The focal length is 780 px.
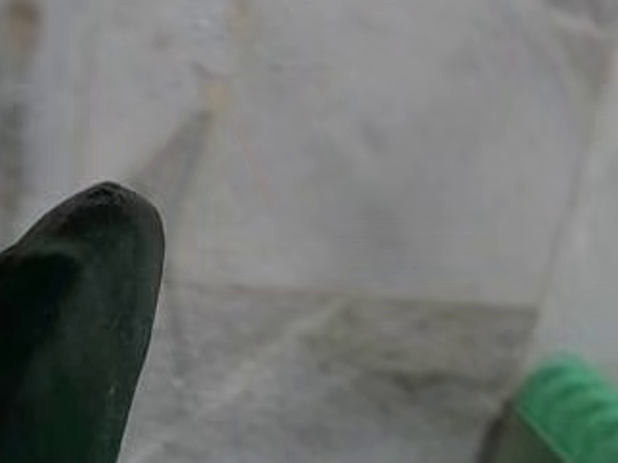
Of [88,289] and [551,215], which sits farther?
[551,215]

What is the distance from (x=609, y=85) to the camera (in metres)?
0.724

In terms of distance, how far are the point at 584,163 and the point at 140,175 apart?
41.9cm

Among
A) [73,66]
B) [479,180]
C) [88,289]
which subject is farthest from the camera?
[479,180]

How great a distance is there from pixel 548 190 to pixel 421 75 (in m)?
0.177

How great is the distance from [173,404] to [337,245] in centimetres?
19.6

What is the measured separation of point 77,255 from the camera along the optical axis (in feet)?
0.255

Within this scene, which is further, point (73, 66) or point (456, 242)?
point (456, 242)

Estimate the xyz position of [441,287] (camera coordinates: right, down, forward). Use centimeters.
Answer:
(12.5, 5.3, 73.1)

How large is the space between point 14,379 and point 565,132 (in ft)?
2.364

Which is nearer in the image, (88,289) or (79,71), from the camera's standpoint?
(88,289)

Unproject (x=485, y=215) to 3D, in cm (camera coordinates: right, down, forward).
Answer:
(16.6, -1.5, 72.3)

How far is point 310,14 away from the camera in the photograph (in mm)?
628

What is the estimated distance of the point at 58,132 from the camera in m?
0.608

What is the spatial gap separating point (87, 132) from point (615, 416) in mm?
529

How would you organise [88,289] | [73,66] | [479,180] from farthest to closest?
[479,180]
[73,66]
[88,289]

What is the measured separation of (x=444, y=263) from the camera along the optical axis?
0.725 metres

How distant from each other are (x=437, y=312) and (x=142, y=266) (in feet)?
2.172

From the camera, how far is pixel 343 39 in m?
0.641

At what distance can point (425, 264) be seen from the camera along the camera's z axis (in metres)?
0.720

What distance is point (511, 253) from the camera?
74.4cm

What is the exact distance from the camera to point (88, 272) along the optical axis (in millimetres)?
77

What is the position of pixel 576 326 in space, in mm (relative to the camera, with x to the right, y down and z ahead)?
(276, 97, 793)
